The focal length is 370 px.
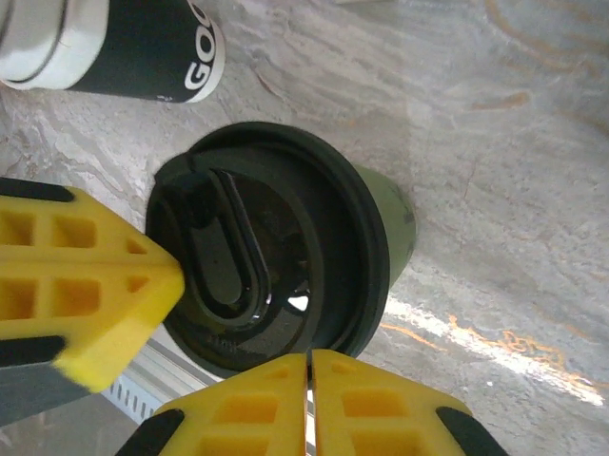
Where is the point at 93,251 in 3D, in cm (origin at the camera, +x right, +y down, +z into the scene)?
(-5.7, 0.6, 9.9)

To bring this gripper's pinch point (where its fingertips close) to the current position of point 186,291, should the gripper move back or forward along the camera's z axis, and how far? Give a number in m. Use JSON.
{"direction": "forward", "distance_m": 0.025}

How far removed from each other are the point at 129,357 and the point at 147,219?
0.04 metres

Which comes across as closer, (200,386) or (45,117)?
(200,386)

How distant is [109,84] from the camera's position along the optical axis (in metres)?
0.20

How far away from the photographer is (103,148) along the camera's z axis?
0.32m

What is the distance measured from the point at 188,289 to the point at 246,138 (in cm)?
5.1

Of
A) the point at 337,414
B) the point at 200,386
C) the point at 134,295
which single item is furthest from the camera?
the point at 200,386

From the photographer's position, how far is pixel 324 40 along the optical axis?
21.7 centimetres

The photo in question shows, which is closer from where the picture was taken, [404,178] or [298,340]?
[298,340]

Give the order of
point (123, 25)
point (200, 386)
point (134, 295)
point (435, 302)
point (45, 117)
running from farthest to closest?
point (45, 117) → point (200, 386) → point (435, 302) → point (123, 25) → point (134, 295)

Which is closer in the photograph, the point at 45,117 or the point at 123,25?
the point at 123,25

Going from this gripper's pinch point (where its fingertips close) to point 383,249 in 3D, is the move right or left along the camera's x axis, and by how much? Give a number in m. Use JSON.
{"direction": "right", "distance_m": 0.021}

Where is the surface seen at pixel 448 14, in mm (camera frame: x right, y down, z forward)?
(72, -108, 185)

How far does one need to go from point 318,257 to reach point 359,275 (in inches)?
0.69

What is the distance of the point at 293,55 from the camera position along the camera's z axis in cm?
22.7

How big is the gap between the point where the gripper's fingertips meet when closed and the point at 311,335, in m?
0.009

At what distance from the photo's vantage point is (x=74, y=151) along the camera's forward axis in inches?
13.41

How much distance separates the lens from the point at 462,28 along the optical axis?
0.600ft

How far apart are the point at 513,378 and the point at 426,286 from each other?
0.06 metres

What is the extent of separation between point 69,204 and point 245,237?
50 mm

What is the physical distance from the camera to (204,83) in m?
0.24

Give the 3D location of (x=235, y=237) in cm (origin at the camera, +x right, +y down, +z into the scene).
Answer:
(-2.0, 0.2, 10.7)

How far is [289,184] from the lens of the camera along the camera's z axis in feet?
0.32

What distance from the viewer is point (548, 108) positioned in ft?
0.56

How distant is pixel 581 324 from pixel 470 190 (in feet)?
0.26

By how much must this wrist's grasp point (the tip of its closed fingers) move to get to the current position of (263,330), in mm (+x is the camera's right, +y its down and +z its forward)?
(-14, -6, 16)
